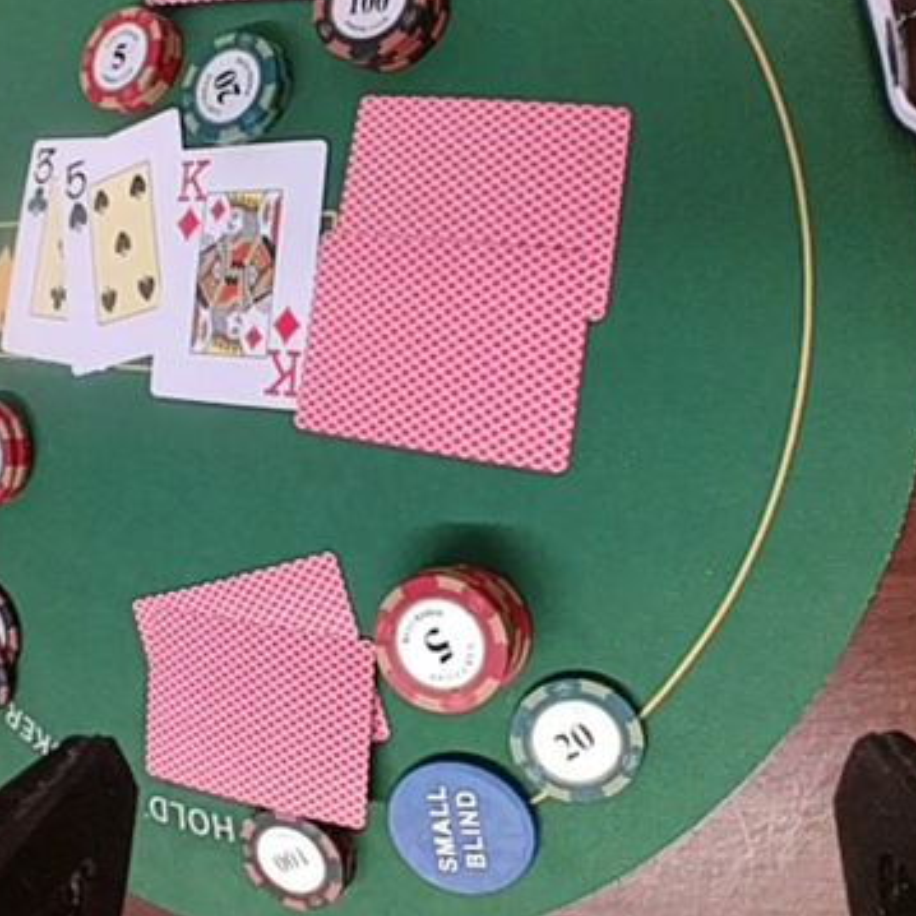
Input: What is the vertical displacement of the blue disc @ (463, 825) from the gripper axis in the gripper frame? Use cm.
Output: down by 14.6
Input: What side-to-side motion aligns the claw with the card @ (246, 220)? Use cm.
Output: left by 7.8
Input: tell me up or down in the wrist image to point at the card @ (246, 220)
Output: up
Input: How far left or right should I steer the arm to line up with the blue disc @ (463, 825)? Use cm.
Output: left by 0.5
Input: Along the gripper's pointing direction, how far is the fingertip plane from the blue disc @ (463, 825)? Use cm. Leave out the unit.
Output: 9.6
